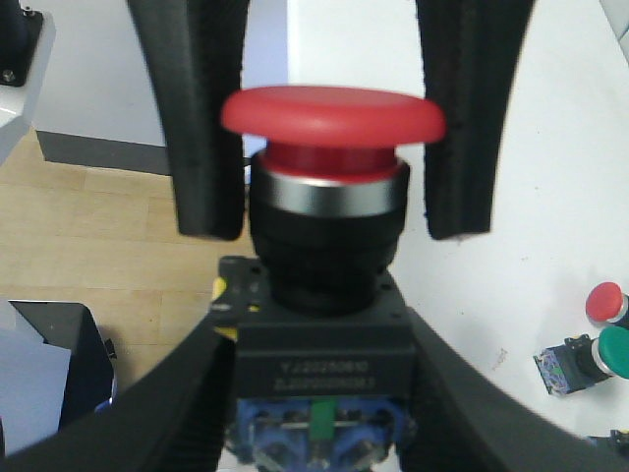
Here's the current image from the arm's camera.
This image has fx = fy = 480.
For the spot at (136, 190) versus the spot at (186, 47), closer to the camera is the spot at (186, 47).
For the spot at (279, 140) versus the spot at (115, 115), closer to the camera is the spot at (279, 140).
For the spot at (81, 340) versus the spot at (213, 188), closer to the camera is the spot at (213, 188).
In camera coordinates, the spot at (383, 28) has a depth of 21 in.
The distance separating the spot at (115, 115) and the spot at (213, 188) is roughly 39 in.
